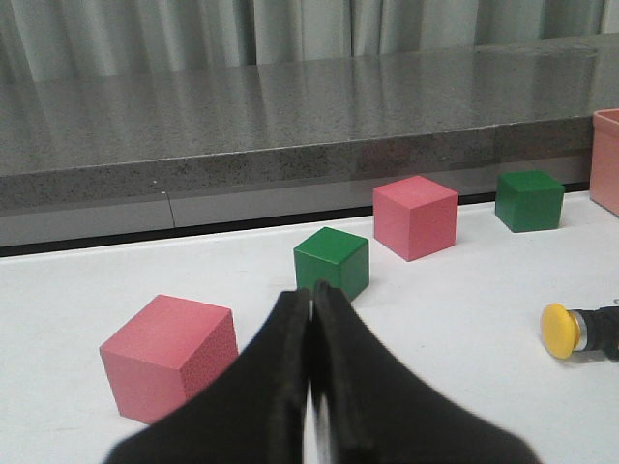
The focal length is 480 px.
**Question:** farther from camera: the spot at x=235, y=345 or the spot at x=331, y=154? Tell me briefly.
**Answer:** I'd go with the spot at x=331, y=154.

**Question:** Is the spot at x=286, y=306 in front of the spot at x=211, y=35, as seen from the camera?
**Answer:** yes

**Question:** Given the spot at x=188, y=409 and the spot at x=418, y=39, return the one farther from the camera. Tell me briefly.
**Answer:** The farther one is the spot at x=418, y=39.

